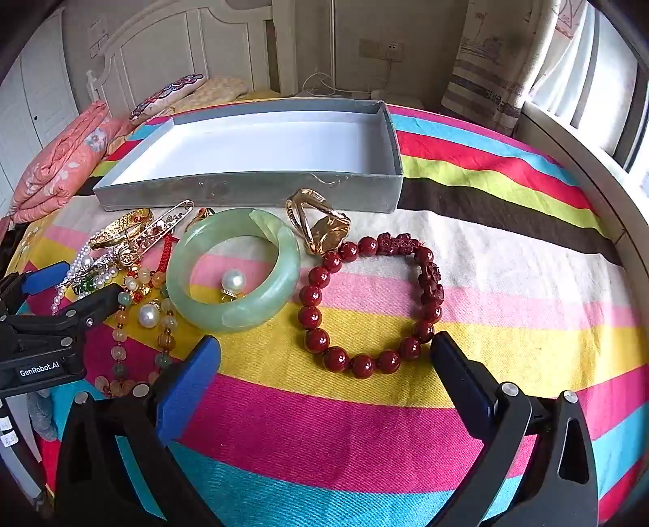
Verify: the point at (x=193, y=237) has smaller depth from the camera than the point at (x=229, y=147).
yep
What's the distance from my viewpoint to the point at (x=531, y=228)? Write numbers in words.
seventeen centimetres
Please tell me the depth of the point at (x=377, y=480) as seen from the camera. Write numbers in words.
eight centimetres
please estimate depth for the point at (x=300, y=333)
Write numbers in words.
twelve centimetres
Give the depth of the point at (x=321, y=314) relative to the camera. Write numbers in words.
twelve centimetres
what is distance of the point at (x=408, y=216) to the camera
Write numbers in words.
seventeen centimetres
